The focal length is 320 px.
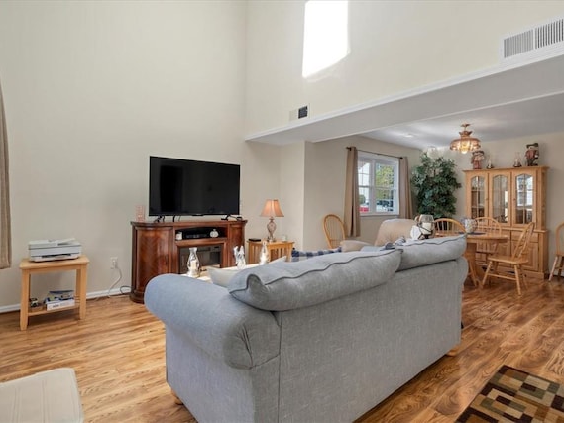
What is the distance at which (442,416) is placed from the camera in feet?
5.43

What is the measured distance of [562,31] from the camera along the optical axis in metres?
2.14

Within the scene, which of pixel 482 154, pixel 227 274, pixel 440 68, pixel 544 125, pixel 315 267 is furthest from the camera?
pixel 482 154

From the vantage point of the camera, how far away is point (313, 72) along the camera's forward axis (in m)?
3.90

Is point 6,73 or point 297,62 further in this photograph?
point 297,62

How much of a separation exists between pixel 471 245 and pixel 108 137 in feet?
15.7

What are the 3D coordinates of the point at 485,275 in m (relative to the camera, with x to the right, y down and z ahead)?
(2.65, 0.84, 4.19)

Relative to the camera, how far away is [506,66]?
2376 mm

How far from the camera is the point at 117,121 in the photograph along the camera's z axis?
3.79 m

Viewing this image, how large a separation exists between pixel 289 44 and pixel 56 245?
3.57 m

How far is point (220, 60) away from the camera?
4621mm

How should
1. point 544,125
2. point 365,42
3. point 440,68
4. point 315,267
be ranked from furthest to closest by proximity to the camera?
point 544,125
point 365,42
point 440,68
point 315,267

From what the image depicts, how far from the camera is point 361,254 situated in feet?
5.22

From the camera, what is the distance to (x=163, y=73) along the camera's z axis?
13.5ft

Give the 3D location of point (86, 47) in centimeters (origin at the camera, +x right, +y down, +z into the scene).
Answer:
(-215, -181, 358)

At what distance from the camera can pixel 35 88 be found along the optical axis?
130 inches

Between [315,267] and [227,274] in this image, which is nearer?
[315,267]

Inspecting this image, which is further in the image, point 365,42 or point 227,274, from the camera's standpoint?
point 365,42

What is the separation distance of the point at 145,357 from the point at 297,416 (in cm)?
147

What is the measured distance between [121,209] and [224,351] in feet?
10.8

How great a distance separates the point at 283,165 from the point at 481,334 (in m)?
3.53

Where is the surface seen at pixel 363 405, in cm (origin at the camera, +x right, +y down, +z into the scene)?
(39, 93, 155)

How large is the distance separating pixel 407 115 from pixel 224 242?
2612 mm
